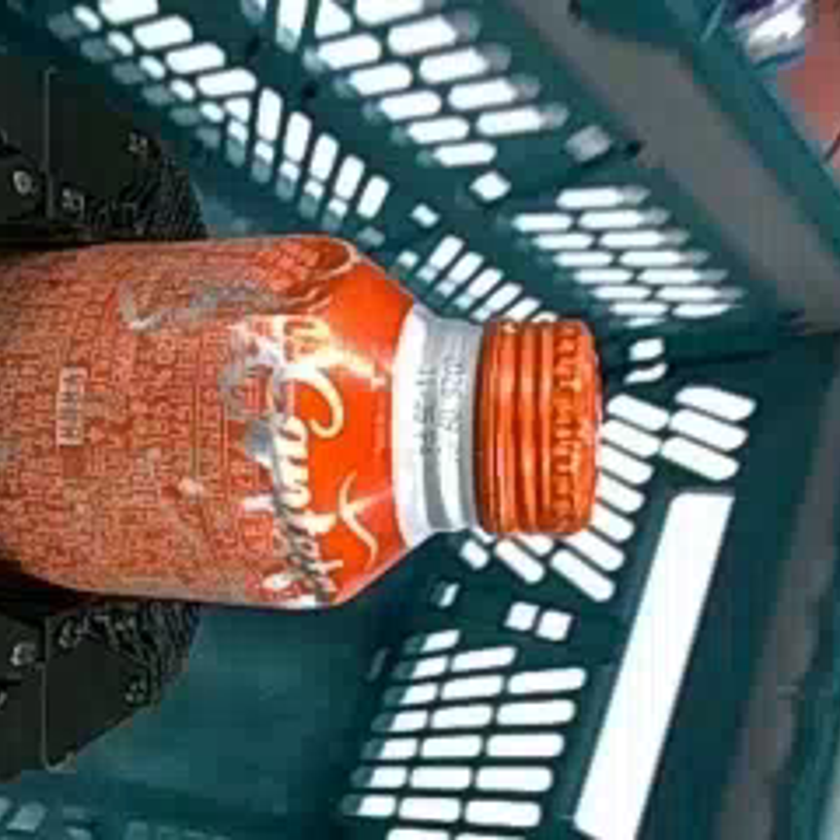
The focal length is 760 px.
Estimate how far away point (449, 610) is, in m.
0.403
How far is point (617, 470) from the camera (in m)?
0.358
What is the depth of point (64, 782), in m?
0.321
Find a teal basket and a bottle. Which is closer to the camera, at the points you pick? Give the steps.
Teal basket: pixel (827, 698), depth ≈ 23.9 cm
Bottle: pixel (127, 421), depth ≈ 12.2 cm
Compare the depths: 12.2 < 23.9
Closer: bottle
